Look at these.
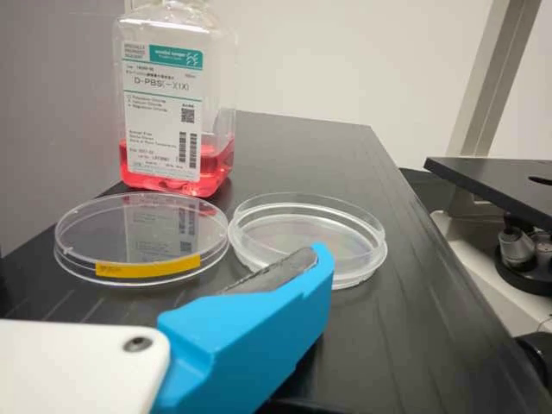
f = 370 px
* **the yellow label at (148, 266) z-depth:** 182mm
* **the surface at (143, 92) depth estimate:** 263mm
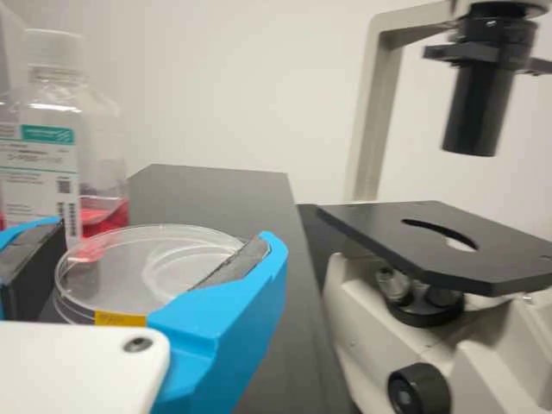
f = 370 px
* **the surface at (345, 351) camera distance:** 428mm
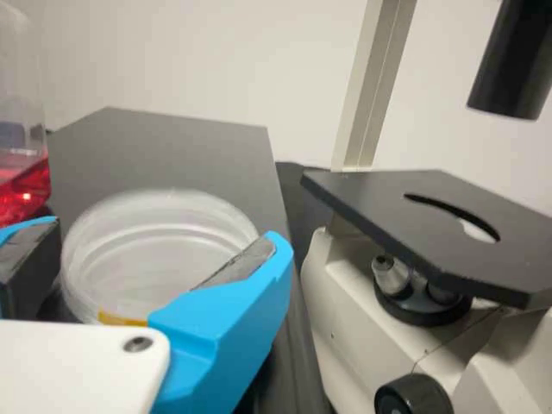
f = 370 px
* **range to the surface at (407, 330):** 292mm
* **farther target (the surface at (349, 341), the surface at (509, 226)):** The surface at (349, 341)
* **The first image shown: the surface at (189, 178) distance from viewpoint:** 281mm
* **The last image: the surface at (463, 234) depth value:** 261mm
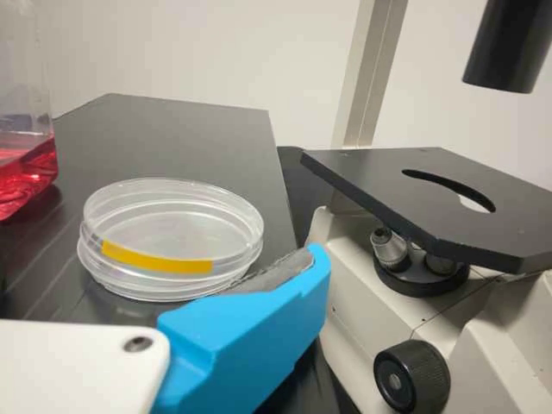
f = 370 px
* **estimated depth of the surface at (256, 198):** 294mm
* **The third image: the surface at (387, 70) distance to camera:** 371mm
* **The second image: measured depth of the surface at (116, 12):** 1013mm
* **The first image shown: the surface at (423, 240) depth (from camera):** 260mm
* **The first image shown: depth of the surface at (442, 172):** 358mm
